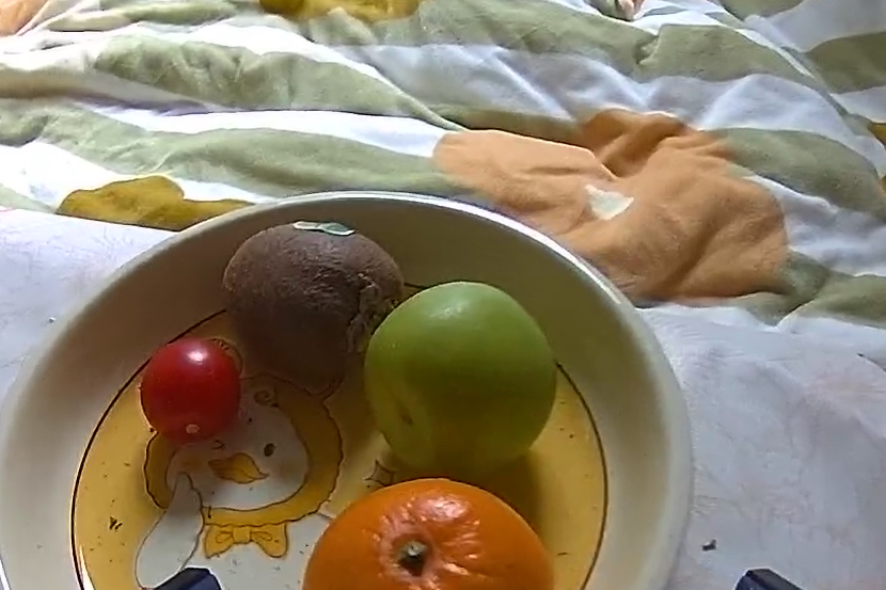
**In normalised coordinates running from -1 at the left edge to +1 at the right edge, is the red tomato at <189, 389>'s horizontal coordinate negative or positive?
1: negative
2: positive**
1

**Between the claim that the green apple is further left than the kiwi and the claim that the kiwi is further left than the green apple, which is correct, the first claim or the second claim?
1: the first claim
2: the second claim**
2

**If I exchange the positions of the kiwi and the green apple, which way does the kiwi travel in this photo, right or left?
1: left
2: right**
2

